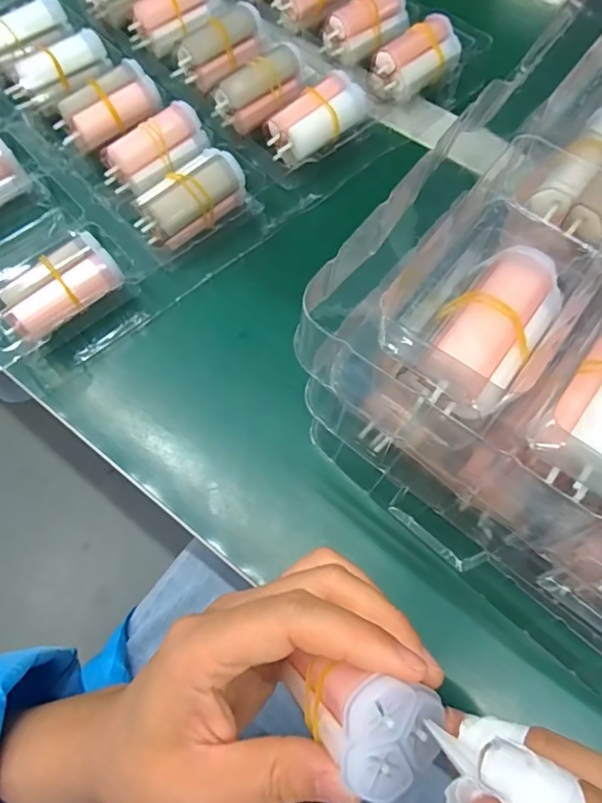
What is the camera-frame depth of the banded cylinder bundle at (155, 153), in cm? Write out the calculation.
Opposite edges: (108, 179), (198, 117)
Actual size across the view ≈ 6.9 cm
Apparent size = √((198 − 108)² + (179 − 117)²) = 109 px
Focal length ≈ 500 px
Depth = focal length × actual size / apparent size = 500 × 6.9 / 109 = 31.7 cm
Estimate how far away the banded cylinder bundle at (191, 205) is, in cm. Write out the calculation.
Opposite edges: (141, 230), (241, 168)
Actual size across the view ≈ 7.0 cm
Apparent size = √((241 − 141)² + (230 − 168)²) = 118 px
Depth = focal length × actual size / apparent size = 500 × 7.0 / 118 = 29.7 cm
